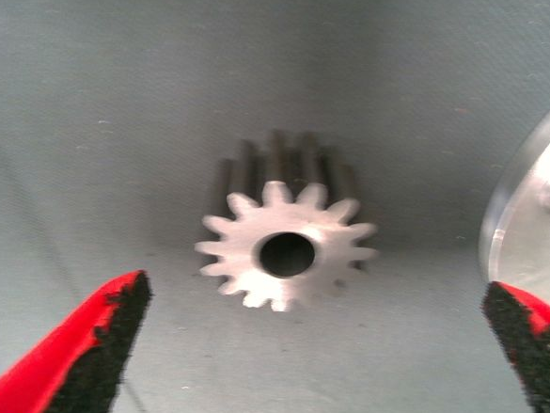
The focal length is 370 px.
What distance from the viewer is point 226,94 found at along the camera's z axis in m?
0.09

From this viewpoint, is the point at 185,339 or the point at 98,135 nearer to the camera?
the point at 98,135

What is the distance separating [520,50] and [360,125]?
40 mm

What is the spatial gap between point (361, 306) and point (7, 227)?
12.1cm

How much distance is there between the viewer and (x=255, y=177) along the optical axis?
0.09m

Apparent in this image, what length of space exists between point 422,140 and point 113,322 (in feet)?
0.28

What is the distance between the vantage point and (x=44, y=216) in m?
0.11

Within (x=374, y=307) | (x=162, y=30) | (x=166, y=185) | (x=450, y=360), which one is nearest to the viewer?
(x=162, y=30)

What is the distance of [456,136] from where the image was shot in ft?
0.31

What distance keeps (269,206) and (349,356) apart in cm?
10.8

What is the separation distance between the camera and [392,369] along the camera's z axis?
0.16 metres

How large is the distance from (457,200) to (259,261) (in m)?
0.06

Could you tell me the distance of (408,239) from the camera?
117mm

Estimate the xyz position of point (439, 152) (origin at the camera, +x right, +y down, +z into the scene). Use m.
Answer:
(0.045, -0.015, 0.098)

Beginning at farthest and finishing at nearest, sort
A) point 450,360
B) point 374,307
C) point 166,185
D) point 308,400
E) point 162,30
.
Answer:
point 308,400
point 450,360
point 374,307
point 166,185
point 162,30

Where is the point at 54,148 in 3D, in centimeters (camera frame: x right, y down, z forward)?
(-5.8, -1.5, 9.7)

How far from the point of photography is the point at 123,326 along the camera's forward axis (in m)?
0.08

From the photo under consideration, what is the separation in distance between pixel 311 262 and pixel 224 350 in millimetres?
86

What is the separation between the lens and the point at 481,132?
9.4 cm

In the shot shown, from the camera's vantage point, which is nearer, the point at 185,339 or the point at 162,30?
the point at 162,30

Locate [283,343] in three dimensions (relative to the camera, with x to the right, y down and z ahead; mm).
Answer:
(4, 57, 151)

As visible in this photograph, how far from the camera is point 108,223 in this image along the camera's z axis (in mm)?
112
